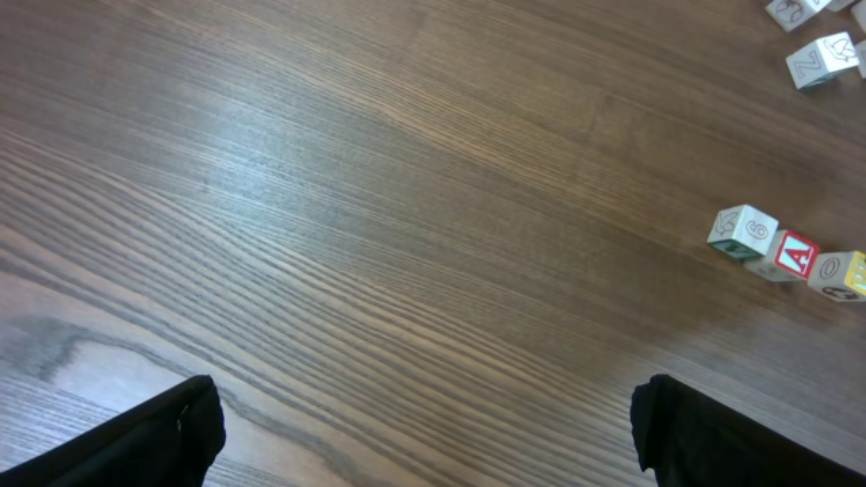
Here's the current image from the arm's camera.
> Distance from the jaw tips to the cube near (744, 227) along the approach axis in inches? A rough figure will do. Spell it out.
nine inches
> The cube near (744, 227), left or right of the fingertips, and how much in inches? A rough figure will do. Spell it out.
nine inches to the right
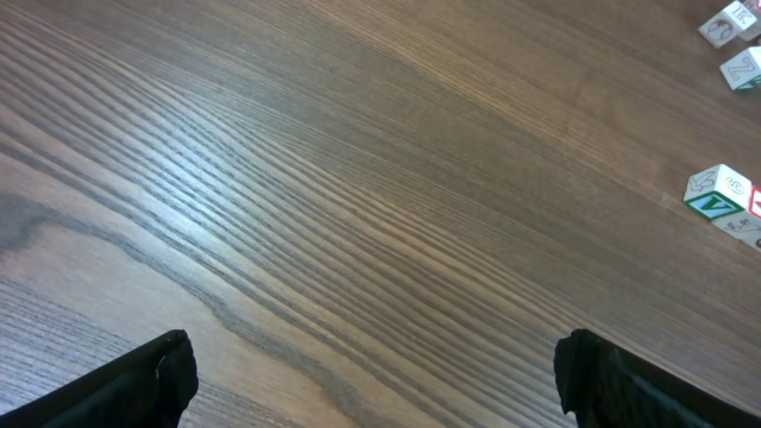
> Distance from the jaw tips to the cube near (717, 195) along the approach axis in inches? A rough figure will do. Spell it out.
nine inches
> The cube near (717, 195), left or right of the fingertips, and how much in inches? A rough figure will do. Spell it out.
eleven inches to the right
